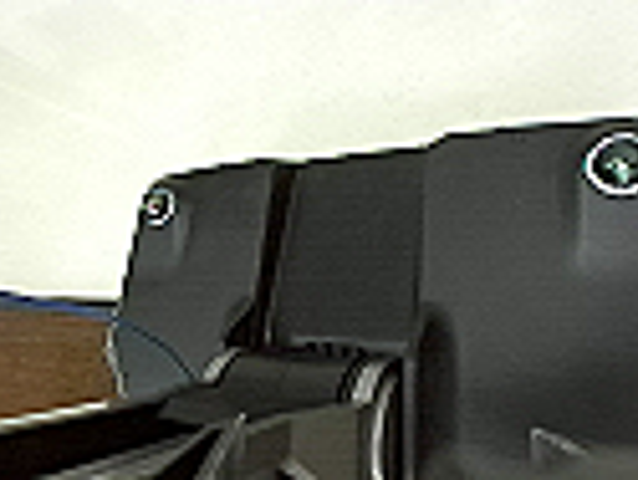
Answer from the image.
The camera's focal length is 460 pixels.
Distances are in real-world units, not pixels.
Tell me how far it is between point (558,155) and point (431,120). Reply in plain English. Measured point to point, point (558,155) and point (431,120) are 15.0 in apart.
Camera-to-point (543,324) range? Reply in plain English. Seen from the camera, point (543,324) lies at a depth of 15.7 in.
point (497,58) further than 60 in from cam
Reply YES or NO. NO
How far is point (533,206) from me, looking through this camera? Reply in plain English. The camera sees point (533,206) at a depth of 16.7 in.
How far does point (497,58) sit from point (441,421)? Reply in plain English. Measured in 3D, the distance from point (441,421) to point (497,58) is 23.7 in.
How far from the camera would you say point (558,155) is? Reply in plain English. The camera is separated from point (558,155) by 16.7 in.
Is point (431,120) out past 60 in from the camera? Reply YES or NO. NO
Would you say point (589,38) is behind point (441,421), depth-wise, from the camera's view? Reply YES or NO. YES
